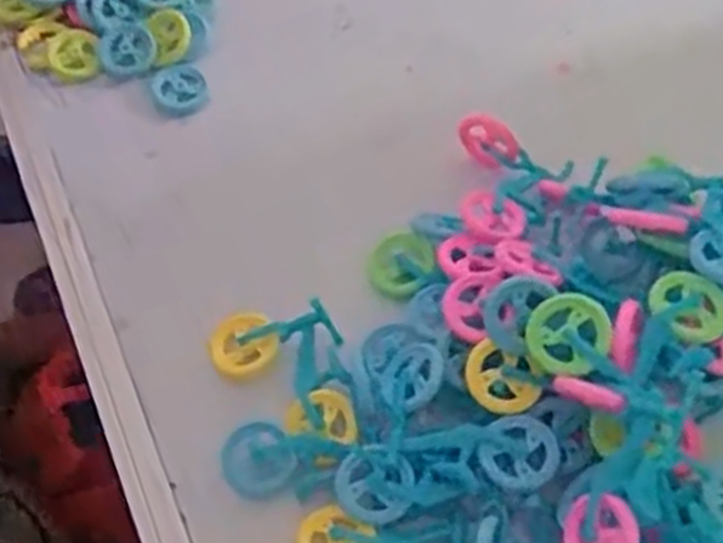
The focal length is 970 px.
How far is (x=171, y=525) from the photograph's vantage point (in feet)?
1.223

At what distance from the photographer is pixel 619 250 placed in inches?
16.67

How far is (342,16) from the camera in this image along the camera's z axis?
516 millimetres

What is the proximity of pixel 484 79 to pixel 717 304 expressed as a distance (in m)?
0.181

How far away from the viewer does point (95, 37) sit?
50.5 centimetres

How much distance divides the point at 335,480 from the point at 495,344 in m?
0.080

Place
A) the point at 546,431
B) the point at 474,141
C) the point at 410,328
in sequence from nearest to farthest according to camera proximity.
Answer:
the point at 546,431 < the point at 410,328 < the point at 474,141

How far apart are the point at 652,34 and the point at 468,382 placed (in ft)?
0.779

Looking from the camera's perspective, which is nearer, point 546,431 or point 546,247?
point 546,431

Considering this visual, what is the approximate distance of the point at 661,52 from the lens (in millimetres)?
498

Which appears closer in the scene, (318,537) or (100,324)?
(318,537)

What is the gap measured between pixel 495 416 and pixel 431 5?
0.801 ft

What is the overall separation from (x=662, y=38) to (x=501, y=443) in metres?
0.252

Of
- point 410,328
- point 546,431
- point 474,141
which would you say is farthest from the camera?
point 474,141

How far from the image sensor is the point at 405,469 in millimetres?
362

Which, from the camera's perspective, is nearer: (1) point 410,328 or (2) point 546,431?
(2) point 546,431

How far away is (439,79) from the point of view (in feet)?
1.604

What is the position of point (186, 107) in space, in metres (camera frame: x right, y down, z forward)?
(-0.088, -0.082, 0.491)

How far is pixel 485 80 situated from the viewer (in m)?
0.487

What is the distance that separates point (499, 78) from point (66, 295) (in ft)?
0.766

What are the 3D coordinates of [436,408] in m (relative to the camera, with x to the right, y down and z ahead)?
(0.028, 0.052, 0.370)

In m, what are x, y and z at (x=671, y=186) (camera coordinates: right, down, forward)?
(0.126, -0.034, 0.403)

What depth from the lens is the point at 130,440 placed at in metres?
0.388
